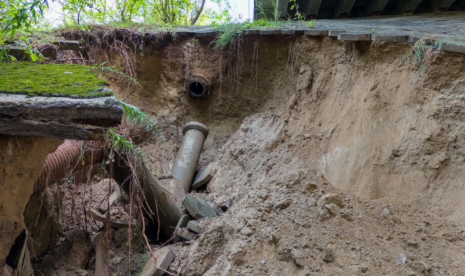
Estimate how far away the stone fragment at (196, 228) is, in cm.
449.6
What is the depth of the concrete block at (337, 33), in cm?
505.1
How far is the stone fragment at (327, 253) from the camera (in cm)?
305.5
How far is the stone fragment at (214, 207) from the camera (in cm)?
513.7
